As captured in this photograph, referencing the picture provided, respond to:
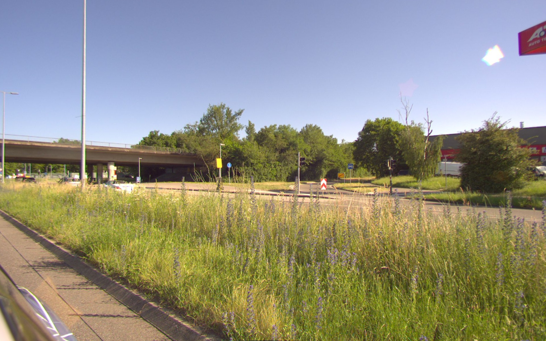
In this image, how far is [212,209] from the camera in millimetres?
6817

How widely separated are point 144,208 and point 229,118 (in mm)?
54328

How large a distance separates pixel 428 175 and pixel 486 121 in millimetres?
11814

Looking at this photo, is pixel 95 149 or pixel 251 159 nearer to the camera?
pixel 95 149

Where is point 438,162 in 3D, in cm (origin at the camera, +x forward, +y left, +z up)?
(3356, -2003, 85)

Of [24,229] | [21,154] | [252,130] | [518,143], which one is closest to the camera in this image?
[24,229]

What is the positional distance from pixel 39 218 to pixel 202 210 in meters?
5.40

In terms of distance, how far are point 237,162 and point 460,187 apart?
41.4 meters

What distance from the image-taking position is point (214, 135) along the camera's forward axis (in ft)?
196

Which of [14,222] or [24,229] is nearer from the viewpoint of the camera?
[24,229]

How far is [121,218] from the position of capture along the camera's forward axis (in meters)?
7.36

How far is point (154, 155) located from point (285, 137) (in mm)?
30978

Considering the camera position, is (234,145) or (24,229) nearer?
(24,229)

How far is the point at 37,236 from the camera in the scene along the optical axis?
6666 millimetres

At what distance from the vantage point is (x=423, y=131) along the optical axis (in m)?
34.9

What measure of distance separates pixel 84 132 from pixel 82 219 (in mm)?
7014

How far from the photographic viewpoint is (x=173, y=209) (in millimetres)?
6735

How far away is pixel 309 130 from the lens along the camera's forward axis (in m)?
76.3

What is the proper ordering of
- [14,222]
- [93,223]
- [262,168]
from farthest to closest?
[262,168]
[14,222]
[93,223]

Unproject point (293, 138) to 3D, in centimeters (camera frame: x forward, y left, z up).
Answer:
(7316, -646, 772)

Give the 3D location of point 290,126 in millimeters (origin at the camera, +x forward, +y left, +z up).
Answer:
(72156, -5523, 10668)

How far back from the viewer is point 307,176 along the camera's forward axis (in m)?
73.0

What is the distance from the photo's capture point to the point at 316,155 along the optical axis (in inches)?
2965
